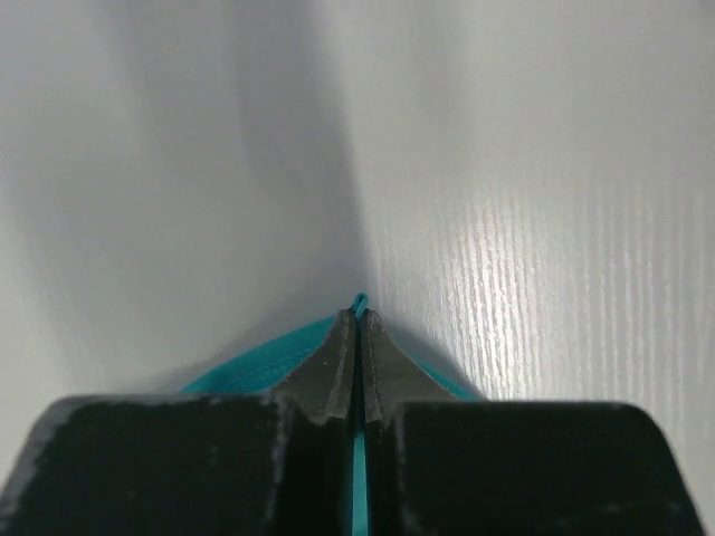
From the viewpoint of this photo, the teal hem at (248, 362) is 18 centimetres away.
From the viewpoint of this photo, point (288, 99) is 17 centimetres away.
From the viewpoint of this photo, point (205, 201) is 17 centimetres away.
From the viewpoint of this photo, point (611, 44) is 16 centimetres away.
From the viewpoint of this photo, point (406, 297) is 18 centimetres away.
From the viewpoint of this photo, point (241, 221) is 18 centimetres away.
